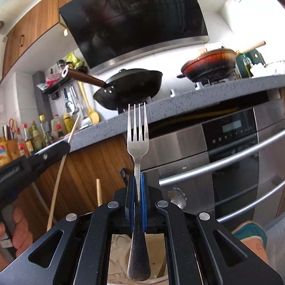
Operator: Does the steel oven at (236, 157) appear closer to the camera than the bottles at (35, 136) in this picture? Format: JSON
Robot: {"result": true}
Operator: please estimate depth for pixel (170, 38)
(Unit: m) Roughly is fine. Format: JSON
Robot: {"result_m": 0.70}
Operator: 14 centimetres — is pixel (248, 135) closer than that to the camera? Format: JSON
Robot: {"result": false}
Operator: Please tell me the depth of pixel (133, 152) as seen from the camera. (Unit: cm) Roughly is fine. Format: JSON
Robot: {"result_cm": 15}
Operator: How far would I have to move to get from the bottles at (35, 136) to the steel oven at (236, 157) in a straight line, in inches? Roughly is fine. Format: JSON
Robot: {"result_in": 42}
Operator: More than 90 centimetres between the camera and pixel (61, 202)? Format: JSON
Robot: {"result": false}
